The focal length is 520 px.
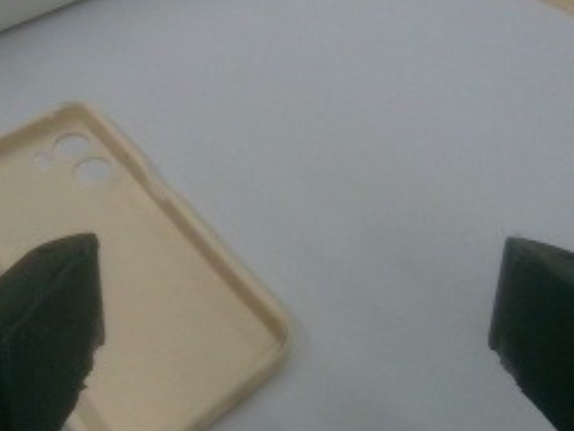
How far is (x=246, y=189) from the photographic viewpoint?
0.777 feet

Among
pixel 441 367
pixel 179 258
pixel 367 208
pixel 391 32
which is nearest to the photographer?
pixel 441 367

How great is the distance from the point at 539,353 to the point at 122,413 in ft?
0.452

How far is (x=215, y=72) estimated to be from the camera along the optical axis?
11.21 inches

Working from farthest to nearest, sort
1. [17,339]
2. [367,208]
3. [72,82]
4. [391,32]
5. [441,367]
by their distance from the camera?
[391,32] → [72,82] → [367,208] → [441,367] → [17,339]

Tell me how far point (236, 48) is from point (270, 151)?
82 millimetres

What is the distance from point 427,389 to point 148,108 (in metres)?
0.186

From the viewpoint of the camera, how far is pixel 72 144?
0.810 ft

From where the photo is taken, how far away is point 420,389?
186mm

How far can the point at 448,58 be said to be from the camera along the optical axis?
303 mm

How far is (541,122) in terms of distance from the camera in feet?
0.900

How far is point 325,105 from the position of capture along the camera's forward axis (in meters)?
0.274

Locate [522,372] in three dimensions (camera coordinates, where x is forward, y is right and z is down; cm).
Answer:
(9.4, 4.1, 2.8)

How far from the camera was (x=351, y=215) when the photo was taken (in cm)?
23.1

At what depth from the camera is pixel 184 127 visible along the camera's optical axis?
258 mm

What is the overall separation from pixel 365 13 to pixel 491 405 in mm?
240

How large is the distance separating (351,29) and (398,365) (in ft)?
0.681

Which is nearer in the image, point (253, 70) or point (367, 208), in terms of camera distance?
point (367, 208)

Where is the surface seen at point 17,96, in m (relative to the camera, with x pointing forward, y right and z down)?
(0.265, -0.143, -0.063)

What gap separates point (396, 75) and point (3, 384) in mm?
268

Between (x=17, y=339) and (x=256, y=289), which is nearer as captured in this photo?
(x=17, y=339)

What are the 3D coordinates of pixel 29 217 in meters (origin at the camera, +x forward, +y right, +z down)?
(0.219, -0.113, 0.001)

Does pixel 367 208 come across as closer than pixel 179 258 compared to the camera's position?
No
